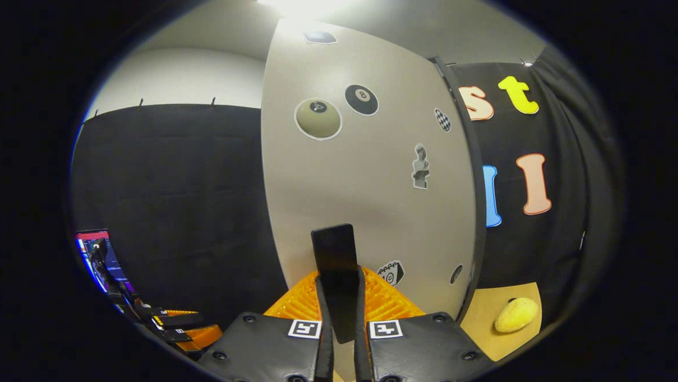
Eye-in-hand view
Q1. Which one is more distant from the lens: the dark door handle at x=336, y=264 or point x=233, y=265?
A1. Point x=233, y=265.

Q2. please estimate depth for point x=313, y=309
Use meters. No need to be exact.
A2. 0.08 m.

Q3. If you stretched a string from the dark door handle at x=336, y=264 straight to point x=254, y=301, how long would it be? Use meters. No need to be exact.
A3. 1.27 m.

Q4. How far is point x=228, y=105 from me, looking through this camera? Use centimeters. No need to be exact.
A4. 104 cm.

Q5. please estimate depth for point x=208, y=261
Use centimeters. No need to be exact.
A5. 82 cm.

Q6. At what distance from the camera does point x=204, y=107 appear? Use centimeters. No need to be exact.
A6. 90 cm.

